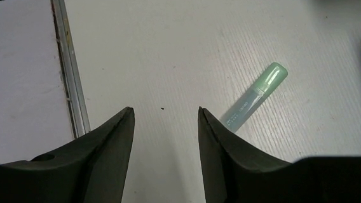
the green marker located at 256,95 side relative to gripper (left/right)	right
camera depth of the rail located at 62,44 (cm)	37.1
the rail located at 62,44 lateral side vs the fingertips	left
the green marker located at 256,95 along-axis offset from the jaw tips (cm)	9.9
